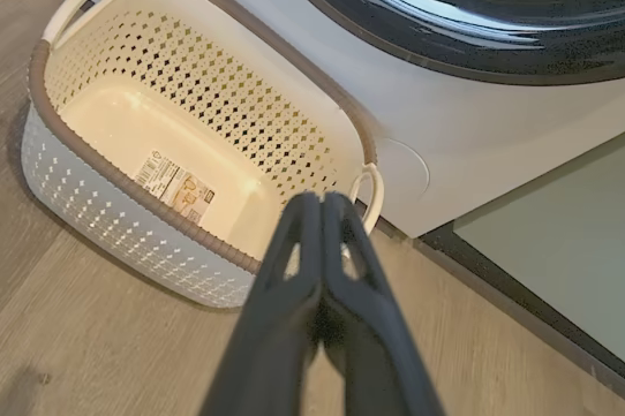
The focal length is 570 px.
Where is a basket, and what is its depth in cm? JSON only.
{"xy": [194, 125], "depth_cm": 61.6}
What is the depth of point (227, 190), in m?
0.607
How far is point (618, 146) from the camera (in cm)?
52.4
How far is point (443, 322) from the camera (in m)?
0.710
